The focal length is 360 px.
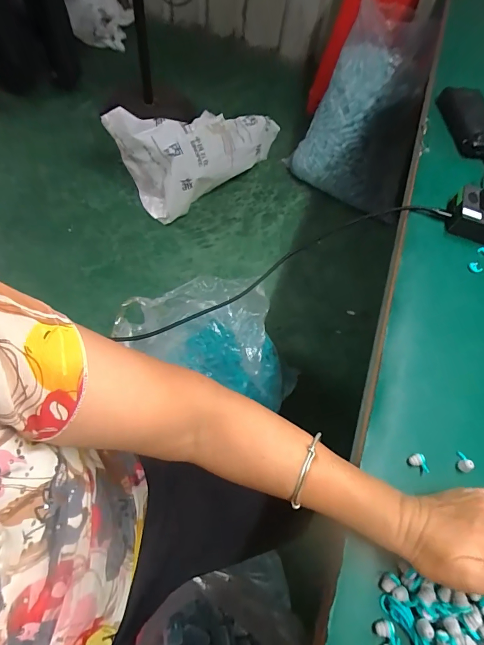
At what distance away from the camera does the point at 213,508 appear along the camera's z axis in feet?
1.623

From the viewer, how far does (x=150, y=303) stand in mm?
757

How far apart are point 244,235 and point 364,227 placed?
48.4cm

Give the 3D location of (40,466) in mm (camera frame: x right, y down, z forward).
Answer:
(-136, 98, 242)

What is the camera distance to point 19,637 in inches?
8.98

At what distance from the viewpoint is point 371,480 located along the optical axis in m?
0.315

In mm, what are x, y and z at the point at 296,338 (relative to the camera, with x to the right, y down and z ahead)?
(187, 55, 1226)

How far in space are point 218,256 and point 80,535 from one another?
1.105 m

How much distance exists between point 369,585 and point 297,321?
973 mm

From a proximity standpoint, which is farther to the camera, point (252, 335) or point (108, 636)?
point (252, 335)

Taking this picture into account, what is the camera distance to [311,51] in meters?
2.067

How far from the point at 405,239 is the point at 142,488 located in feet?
1.557

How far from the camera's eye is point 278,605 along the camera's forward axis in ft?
2.343

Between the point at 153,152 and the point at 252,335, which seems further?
the point at 153,152

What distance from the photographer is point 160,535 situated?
46.8 cm

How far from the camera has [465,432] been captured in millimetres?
386

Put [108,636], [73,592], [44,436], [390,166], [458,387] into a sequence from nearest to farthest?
[44,436], [73,592], [108,636], [458,387], [390,166]

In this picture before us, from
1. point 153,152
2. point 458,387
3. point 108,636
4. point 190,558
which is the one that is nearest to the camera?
point 108,636

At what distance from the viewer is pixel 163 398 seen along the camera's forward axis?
27.4cm

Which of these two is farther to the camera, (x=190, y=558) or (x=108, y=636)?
(x=190, y=558)

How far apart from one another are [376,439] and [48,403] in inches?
12.04

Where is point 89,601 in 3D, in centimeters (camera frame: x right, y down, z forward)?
(-13.3, 24.3, 31.2)

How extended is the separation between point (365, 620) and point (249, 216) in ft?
4.179
